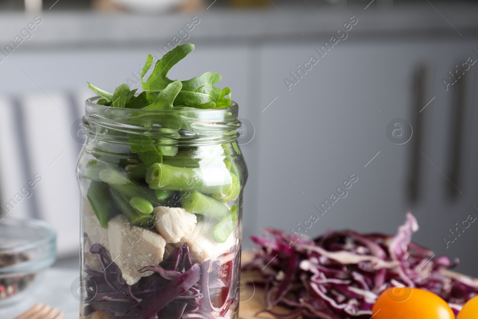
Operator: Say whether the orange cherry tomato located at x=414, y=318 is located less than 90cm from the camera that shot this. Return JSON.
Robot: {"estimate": true}
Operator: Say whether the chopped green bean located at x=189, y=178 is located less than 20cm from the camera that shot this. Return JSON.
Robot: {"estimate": false}
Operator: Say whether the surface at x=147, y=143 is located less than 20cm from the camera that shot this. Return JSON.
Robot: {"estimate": false}
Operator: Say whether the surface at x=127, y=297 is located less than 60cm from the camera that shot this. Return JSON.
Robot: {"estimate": true}
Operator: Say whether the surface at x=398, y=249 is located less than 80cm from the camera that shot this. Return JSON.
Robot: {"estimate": true}
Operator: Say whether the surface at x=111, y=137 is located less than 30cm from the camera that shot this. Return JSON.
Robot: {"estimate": false}
